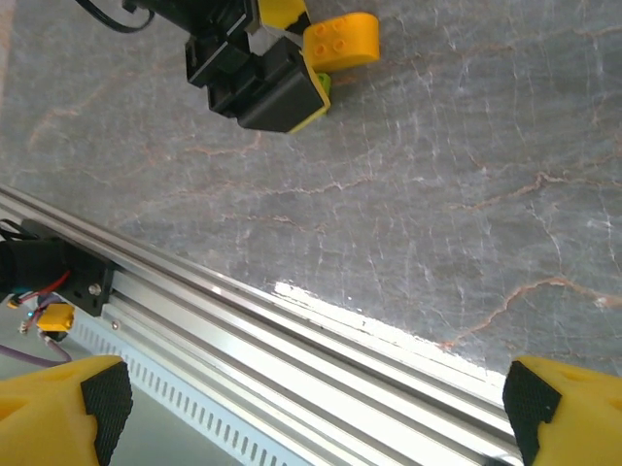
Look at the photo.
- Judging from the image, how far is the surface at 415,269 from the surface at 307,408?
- about 15.2 cm
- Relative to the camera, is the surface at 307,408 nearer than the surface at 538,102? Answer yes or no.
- no
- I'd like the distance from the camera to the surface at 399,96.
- about 28.3 cm
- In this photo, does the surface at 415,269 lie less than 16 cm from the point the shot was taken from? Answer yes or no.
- no
